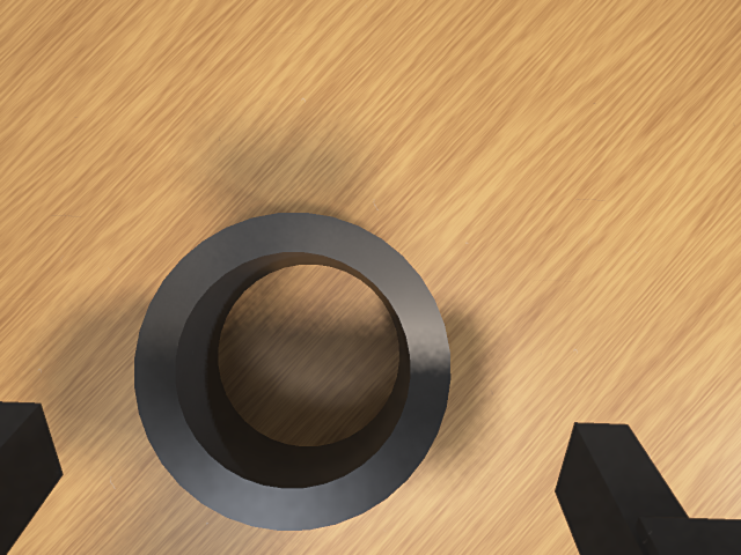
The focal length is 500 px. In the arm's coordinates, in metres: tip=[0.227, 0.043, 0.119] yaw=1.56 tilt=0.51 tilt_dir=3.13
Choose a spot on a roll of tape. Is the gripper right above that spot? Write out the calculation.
Roll of tape: at (220, 435)
Going straight down, the gripper lands at: (335, 378)
Offset right in the image ≈ -0.039 m
Offset up in the image ≈ -0.016 m
Image right, in the arm's axes = (cos(yaw), sin(yaw)) = (cos(1.56), sin(1.56)) = (0.011, 1.000)
Image up, in the arm's axes = (-sin(yaw), cos(yaw)) = (-1.000, 0.011)
Move = offset right × image right + offset up × image up = -0.039 × (0.011, 1.000) + (-0.016) × (-1.000, 0.011) = (0.016, -0.039) m
Goal = tip + move = (0.227, 0.043) + (0.016, -0.039) = (0.243, 0.004) m
Length of the move = √(0.016² + (-0.039)²) = 0.042 m
Lined up (within 0.02 m)? 0.042 ≥ 0.02, so no
